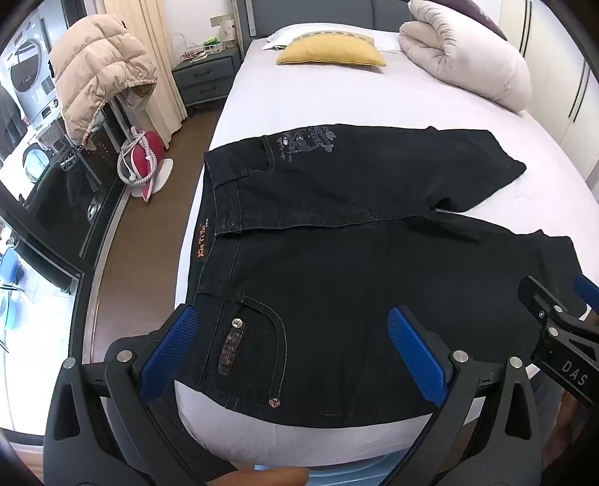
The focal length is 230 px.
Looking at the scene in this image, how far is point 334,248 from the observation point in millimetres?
280

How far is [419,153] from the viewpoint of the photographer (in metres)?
0.34

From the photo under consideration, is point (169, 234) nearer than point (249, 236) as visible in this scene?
No

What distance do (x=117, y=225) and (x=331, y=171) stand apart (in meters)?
1.31

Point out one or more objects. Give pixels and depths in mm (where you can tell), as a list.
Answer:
- beige puffer jacket [97, 71]
- white bed sheet [300, 101]
- grey nightstand [210, 79]: 1191 mm

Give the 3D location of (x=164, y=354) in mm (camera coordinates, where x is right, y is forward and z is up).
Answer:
(-51, 72, -43)

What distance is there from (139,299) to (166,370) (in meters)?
1.05

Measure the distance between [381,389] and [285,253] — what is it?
0.19 metres

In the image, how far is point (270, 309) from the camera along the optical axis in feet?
0.80

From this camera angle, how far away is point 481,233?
10.94 inches

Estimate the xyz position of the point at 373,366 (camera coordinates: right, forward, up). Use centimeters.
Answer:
(8.6, 21.5, -13.3)

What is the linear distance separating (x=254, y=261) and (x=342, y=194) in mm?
153

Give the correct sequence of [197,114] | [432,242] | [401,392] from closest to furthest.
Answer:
[401,392]
[432,242]
[197,114]

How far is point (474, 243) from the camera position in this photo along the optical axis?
27.5 centimetres

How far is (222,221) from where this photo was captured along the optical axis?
29.2 centimetres

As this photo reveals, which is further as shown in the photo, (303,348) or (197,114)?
(197,114)

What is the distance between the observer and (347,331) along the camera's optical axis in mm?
232

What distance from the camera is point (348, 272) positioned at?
264mm
